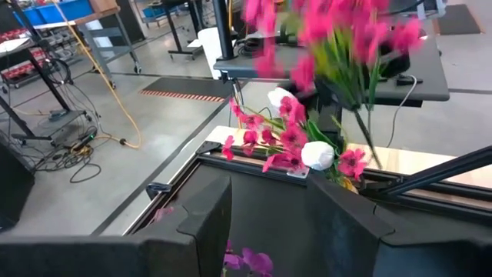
Q1. how far till the fingertips are even with the white bud at <275, 96>
I need it in millimetres.
A1. 287 mm.

Q2. How far does the white bud at <275, 96> sit to either side of the jaws in millimetres?
A2. 31 mm to the right.

